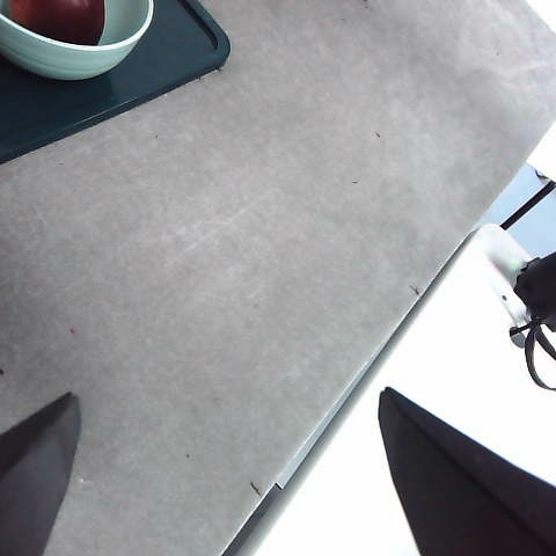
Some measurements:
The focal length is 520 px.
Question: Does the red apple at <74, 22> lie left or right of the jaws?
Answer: To grasp the red apple at <74, 22>, the jaws have to slide left.

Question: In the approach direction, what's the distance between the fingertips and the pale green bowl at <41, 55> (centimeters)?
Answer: The gripper's remaining advance to be level with the pale green bowl at <41, 55> is 24.0 cm.

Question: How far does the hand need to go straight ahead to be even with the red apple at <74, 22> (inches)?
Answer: Looking down the gripper's axis, the fingertips are behind the red apple at <74, 22> by 10.5 in.

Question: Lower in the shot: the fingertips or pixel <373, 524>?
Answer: Pixel <373, 524> is lower in the shot.

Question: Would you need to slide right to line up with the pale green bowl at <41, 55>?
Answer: no

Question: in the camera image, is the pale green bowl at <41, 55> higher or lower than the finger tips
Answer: In the camera image, the pale green bowl at <41, 55> appears higher than the finger tips.

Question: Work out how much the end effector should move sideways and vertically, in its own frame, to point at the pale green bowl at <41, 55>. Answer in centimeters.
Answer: The alignment correction needed for the pale green bowl at <41, 55> in the gripper's own frame is 11.5 cm left and 8.6 cm up.

